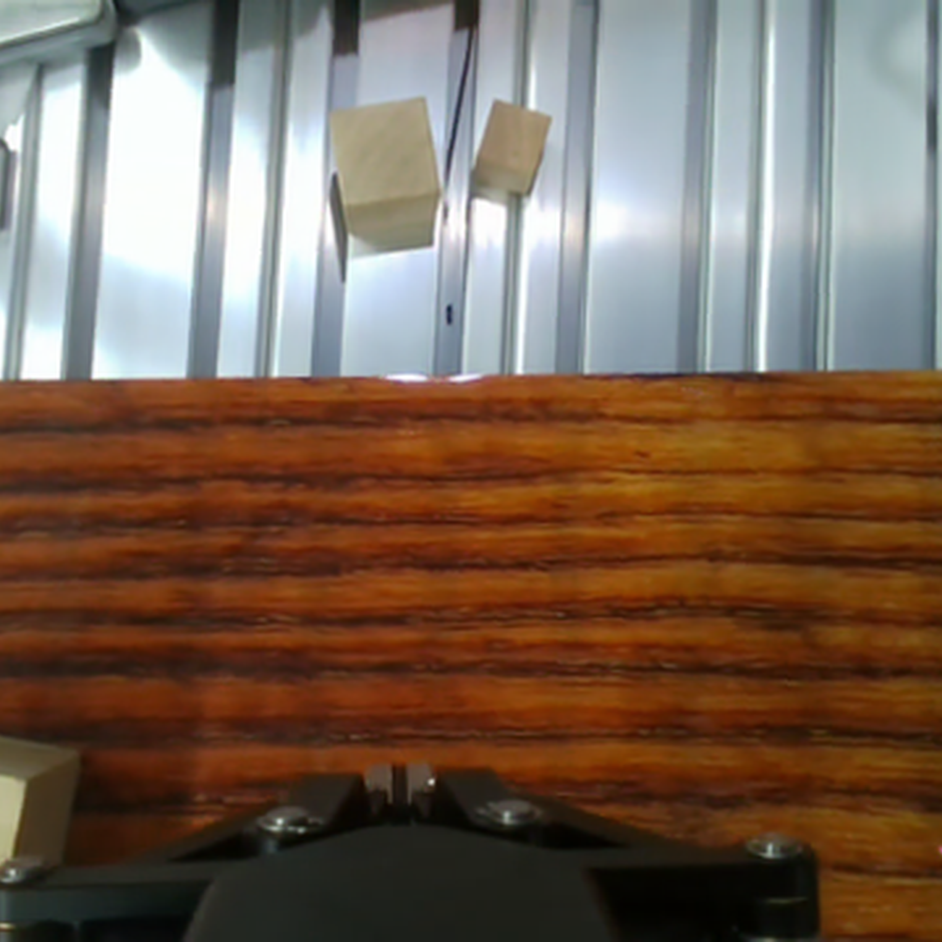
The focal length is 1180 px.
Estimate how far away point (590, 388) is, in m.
0.386
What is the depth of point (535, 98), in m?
0.396
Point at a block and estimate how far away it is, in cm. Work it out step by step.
Position in the image: (380, 132)
Edges: (378, 107), (398, 249)
Size in the image = sqrt((398 - 378)^2 + (249 - 107)^2) = 143 px
Real size: about 4.6 cm
Distance = focal length * real size / size in the image = 1180 * 4.6 / 143 = 38.0 cm
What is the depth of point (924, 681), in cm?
38.0
